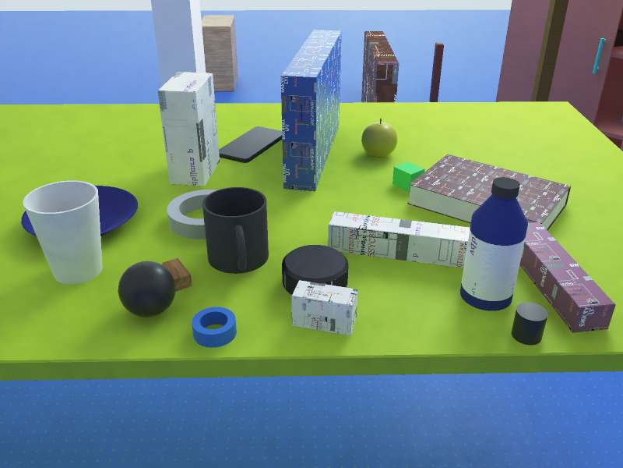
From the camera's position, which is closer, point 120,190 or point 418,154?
point 120,190

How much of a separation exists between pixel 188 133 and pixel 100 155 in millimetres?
247

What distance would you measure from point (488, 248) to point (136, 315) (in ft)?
1.399

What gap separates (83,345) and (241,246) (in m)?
0.214

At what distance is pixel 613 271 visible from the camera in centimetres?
83.8

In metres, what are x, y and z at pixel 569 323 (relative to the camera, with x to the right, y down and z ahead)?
(0.304, 0.105, 0.733)

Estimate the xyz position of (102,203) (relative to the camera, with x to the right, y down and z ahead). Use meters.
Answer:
(-0.329, -0.048, 0.982)

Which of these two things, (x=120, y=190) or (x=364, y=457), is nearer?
(x=120, y=190)

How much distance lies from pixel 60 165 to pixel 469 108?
857mm

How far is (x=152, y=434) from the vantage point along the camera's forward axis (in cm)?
136.0

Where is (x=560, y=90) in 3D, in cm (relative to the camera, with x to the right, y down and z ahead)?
(85.9, -49.3, 215.1)

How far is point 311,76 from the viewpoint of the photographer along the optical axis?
37.02 inches

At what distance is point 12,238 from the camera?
90.6cm

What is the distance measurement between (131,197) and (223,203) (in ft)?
0.628

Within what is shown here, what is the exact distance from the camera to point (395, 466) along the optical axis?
129.1 cm

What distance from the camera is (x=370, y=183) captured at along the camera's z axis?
1059mm

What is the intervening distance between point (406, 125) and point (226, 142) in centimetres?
37.3

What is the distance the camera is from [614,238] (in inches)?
35.84

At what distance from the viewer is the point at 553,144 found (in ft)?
3.952

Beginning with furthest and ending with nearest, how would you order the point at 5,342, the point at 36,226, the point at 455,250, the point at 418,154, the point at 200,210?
the point at 418,154 → the point at 200,210 → the point at 455,250 → the point at 36,226 → the point at 5,342

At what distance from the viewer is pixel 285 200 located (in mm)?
1008

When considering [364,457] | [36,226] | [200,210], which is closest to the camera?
[36,226]
